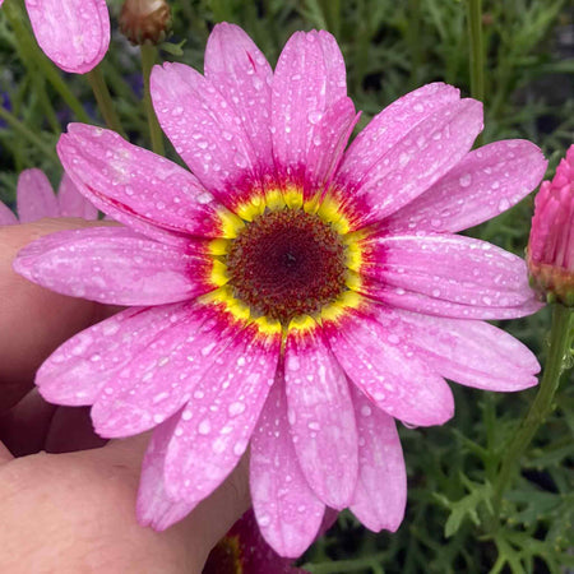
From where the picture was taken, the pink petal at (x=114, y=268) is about 15.8 cm away.
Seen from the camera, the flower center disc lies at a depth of 18.2 cm.
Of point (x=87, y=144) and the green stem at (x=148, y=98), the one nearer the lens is point (x=87, y=144).
